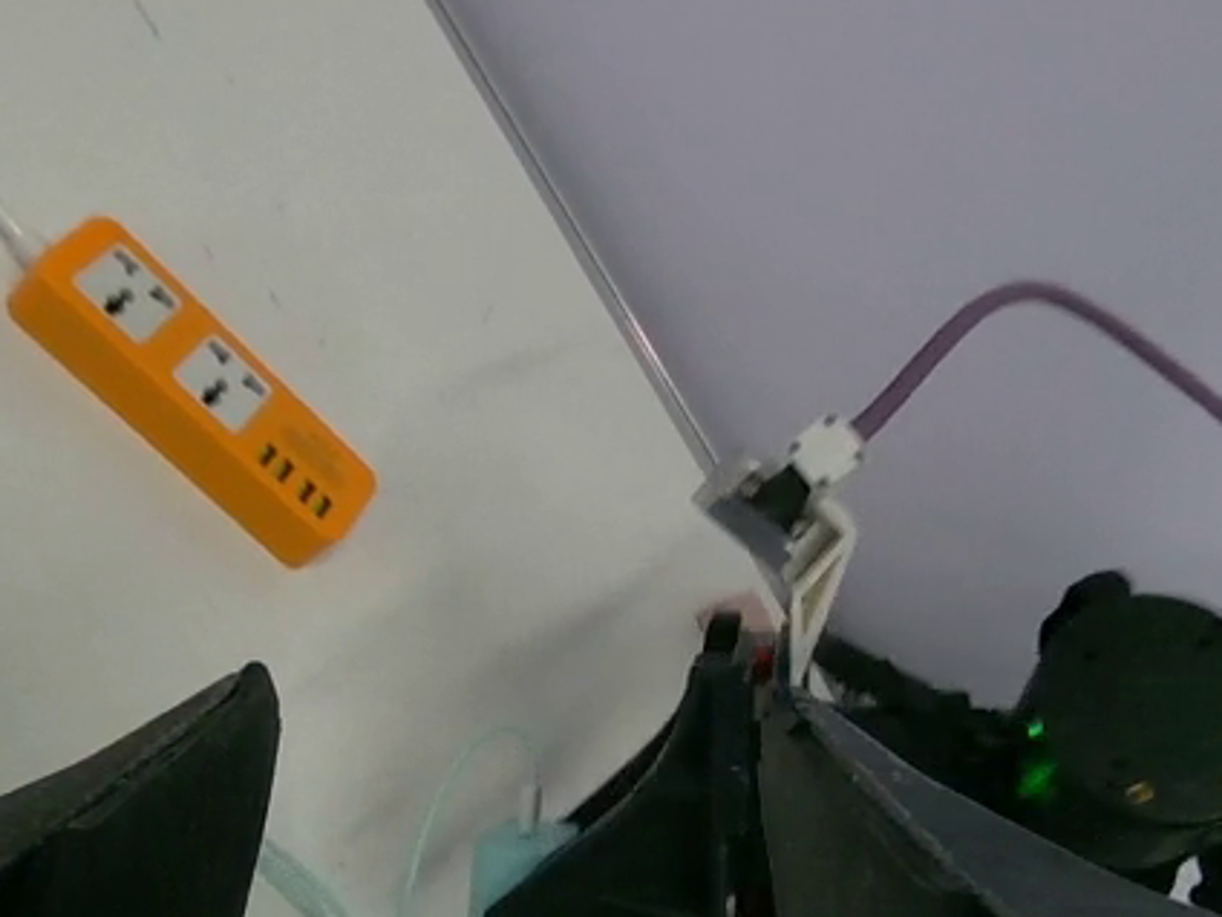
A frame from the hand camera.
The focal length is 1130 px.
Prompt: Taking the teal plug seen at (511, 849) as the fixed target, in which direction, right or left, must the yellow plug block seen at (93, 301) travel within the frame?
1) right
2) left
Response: 1) right

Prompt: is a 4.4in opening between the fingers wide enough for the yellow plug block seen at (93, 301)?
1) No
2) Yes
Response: 2) Yes

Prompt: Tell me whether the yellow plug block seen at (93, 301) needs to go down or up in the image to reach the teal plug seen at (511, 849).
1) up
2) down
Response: 2) down

